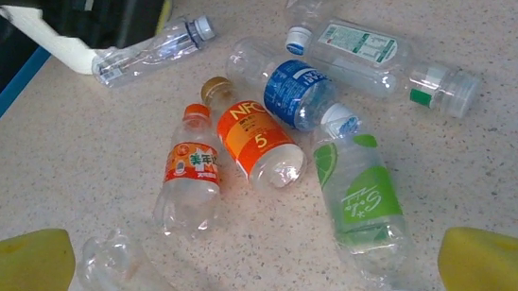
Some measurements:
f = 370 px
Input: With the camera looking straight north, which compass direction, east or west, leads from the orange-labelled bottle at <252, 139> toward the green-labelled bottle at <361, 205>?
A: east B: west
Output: A
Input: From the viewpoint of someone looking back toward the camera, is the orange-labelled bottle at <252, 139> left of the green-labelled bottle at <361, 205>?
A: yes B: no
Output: B
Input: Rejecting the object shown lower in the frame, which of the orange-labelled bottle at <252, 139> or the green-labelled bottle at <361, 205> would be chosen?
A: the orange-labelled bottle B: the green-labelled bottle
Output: A
